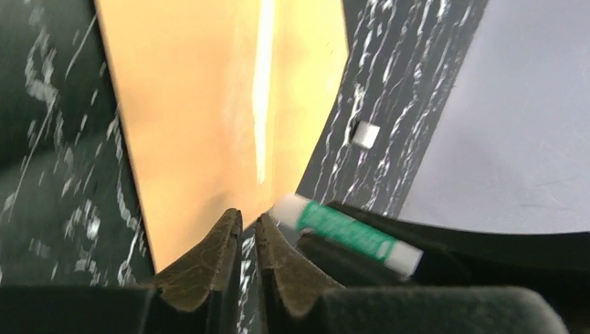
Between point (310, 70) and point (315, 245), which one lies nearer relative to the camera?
point (315, 245)

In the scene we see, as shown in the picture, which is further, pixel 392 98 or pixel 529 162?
pixel 529 162

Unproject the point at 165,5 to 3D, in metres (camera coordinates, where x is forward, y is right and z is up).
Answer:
(0.152, -0.051, 0.064)

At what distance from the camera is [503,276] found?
0.603 ft

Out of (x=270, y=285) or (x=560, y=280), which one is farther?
(x=560, y=280)

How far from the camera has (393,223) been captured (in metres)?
0.21

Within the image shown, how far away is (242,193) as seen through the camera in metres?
0.26

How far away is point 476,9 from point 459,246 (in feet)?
1.72

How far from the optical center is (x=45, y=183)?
0.14m

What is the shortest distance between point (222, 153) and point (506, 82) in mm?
619

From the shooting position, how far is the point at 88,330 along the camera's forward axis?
29mm

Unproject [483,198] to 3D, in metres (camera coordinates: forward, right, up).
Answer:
(0.747, 0.337, -0.057)

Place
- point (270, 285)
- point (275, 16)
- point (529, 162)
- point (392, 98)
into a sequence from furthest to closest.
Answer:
point (529, 162), point (392, 98), point (275, 16), point (270, 285)

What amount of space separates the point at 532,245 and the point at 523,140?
583mm

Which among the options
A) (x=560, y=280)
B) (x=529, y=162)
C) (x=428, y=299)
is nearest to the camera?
(x=428, y=299)

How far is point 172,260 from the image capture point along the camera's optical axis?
0.740 ft

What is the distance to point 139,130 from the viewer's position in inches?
6.54

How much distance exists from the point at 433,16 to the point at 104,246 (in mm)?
414

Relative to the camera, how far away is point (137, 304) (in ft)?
0.11

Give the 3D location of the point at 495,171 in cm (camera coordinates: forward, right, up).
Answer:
(72.6, 34.7, -0.7)

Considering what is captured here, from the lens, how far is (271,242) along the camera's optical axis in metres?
0.11

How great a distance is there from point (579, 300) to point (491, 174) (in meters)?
0.61
